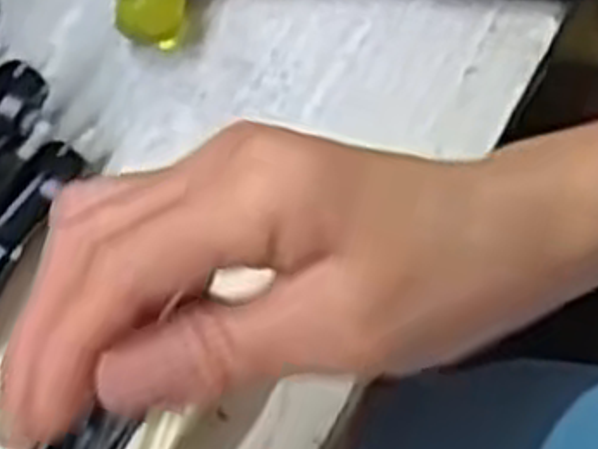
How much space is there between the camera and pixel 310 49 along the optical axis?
433mm

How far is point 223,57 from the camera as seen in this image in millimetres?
429

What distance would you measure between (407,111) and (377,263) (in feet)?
0.55

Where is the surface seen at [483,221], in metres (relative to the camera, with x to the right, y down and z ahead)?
(0.039, -0.001, 0.275)

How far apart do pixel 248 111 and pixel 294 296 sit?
171mm

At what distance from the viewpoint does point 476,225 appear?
274 millimetres

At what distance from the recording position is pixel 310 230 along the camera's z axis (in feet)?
0.86

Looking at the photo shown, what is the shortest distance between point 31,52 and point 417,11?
0.438 feet

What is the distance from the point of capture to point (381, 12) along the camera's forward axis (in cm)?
43.7

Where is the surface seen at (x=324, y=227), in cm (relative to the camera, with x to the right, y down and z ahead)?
(0.5, 0.0, 26.3)

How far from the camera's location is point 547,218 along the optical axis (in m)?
0.28

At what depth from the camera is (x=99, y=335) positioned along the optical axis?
260mm

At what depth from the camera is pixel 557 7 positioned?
0.44 m

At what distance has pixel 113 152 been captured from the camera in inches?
16.45

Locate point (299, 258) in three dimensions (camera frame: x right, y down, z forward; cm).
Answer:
(0.0, 0.7, 26.2)
